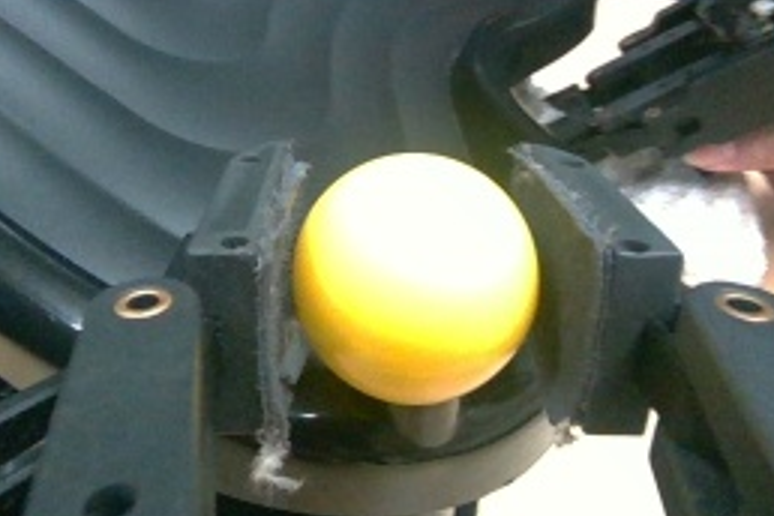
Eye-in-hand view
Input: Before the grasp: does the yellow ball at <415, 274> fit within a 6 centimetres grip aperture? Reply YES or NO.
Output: YES.
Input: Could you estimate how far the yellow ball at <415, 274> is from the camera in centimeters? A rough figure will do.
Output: The yellow ball at <415, 274> sits about 8 centimetres away.
